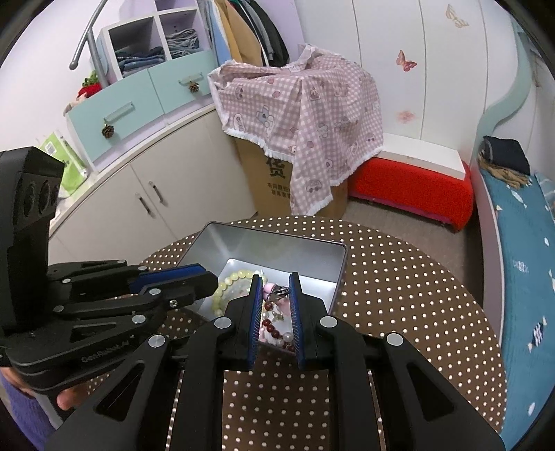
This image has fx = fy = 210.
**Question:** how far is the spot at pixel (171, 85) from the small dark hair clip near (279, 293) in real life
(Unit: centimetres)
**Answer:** 98.5

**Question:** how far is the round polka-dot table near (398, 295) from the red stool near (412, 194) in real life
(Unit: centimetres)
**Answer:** 106.7

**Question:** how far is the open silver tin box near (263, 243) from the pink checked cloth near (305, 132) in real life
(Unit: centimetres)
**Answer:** 57.1

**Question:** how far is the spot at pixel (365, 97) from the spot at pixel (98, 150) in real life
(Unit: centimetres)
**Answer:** 122.0

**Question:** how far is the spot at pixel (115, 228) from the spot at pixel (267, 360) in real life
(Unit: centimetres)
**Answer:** 74.4

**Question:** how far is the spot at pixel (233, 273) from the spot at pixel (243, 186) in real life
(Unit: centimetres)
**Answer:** 96.0

